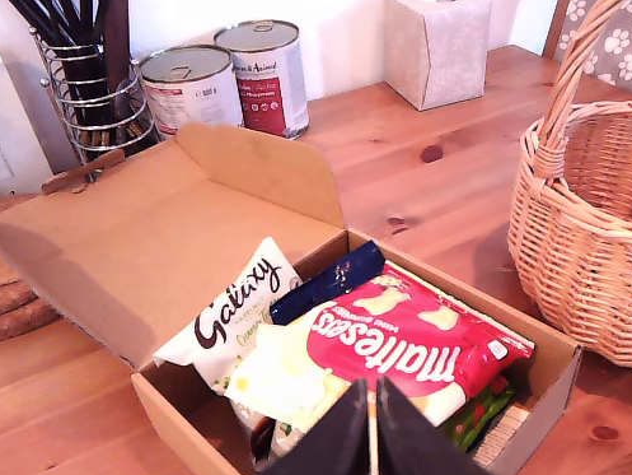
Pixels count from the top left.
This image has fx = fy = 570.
1. At what distance from the camera does the white Galaxy bag seen at (235,321) appear? Tell me briefly.
Around 36.7 cm.
2. At what distance from the camera does the dark blue bag seen at (324,283) appear? Tell me briefly.
Around 41.1 cm.
3. At what distance from the camera does the cardboard box seen at (179,265) appear? Tell me briefly.
Around 45.3 cm.
4. At what distance from the camera does the point at (463,462) appear? Tell me briefly.
Around 8.8 cm.
5. At what distance from the camera does the point at (275,369) appear? Tell me briefly.
Around 33.1 cm.
